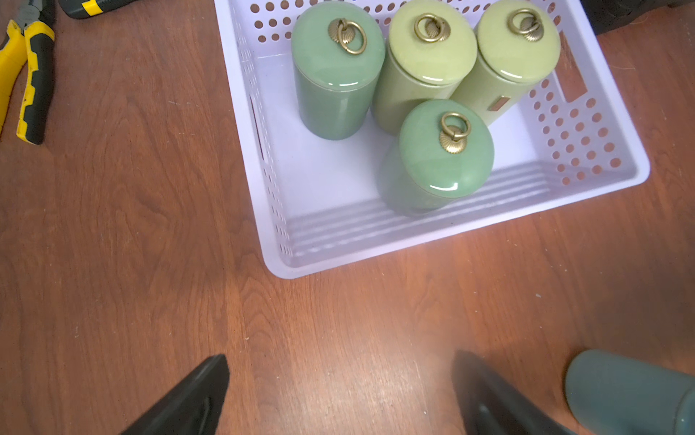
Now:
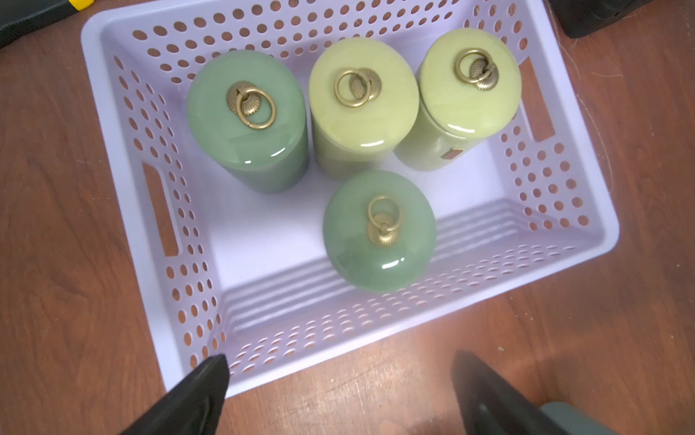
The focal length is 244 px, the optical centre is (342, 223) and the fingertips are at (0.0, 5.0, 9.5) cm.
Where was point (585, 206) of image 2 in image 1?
[616, 149]
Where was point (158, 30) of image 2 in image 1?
out of view
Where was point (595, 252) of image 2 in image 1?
[628, 183]
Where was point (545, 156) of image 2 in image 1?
[578, 113]
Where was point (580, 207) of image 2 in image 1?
[612, 151]
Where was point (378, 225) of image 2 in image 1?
[451, 131]
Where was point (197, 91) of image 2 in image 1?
[302, 24]
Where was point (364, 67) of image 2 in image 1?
[438, 15]
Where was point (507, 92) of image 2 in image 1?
[550, 45]
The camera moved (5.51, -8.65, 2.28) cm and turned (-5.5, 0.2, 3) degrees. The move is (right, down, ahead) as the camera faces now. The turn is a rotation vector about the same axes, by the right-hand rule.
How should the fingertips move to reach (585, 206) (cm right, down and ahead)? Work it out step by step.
Match in image 1: (616, 149)
Lens distortion: small
With the camera's turn undone = (616, 149) rotated by (5.5, -0.2, -3) degrees = (619, 108)
Shift in y = 108 - 206 = -98 px
Pixels from centre = 108 - 223 = -115 px
Depth = (focal length × move down - pixels from centre × move ahead) / shift = (244 × (-8.65) - (-115) × 2.28) / (-98) = (-2110.6 - (-262.2)) / (-98) = -1848.4 / (-98) = 18.9 cm
Right of the camera = (x - centre x) × depth / focal length = (585 - 342) × 18.9 / 244 = 18.8 cm
Down from the camera = (y - centre y) × depth / focal length = (206 - 223) × 18.9 / 244 = -1.3 cm
Offset = (right, down, depth) - fingertips = (18.8, -1.3, 18.9) - (0.0, 5.0, 9.5) = (18.8, -6.3, 9.4) cm
Between the fingers? no
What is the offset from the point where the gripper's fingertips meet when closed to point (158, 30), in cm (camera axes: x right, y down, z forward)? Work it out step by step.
Match in image 1: out of view, so can't triangulate
Depth ≈ 18.7 cm
Right of the camera ≈ -14.2 cm
Down from the camera ≈ -13.9 cm
Offset = (right, down, depth) - fingertips = (-14.2, -13.9, 18.7) - (0.0, 5.0, 9.5) = (-14.2, -18.9, 9.2) cm
Between the fingers? no
